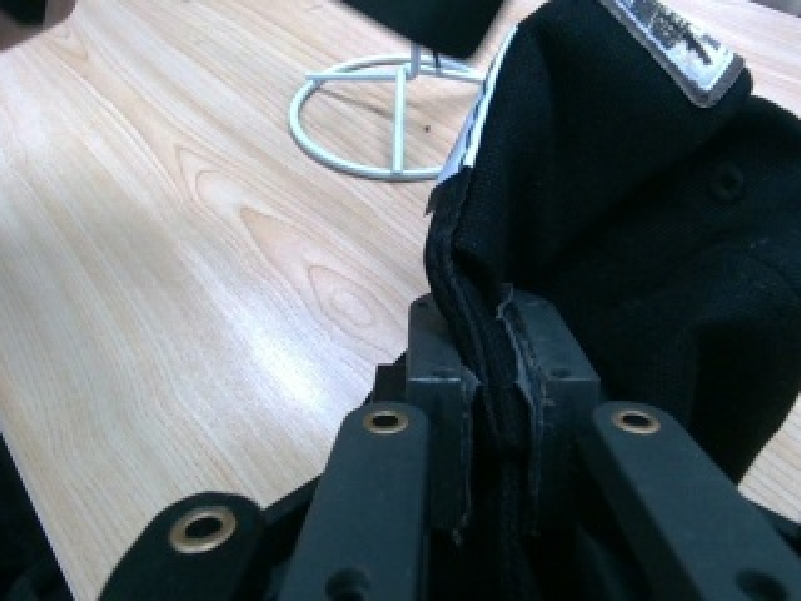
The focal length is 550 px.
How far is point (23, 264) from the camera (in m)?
0.246
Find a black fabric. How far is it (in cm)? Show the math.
Position in the image: (649, 206)
Endpoints: (426, 243), (787, 412)
Size in the image = √((787 − 426)² + (412 − 243)²) = 399 px
True size ≈ 7.0 cm
Distance from the camera = focal length × true size ÷ size in the image = 550 × 7.0 ÷ 399 = 9.6 cm
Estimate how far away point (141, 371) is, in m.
0.211
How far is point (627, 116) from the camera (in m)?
0.090
